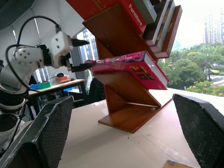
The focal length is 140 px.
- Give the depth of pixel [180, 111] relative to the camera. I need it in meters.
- 0.091 m from the camera.
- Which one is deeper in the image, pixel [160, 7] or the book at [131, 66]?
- Pixel [160, 7] is further away.
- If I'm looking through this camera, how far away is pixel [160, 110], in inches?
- About 18.9 in.
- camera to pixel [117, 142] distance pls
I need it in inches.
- It's roughly 14.6 in from the lens.
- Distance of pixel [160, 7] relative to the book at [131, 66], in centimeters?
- I get 22.9 cm.
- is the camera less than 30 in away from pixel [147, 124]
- Yes
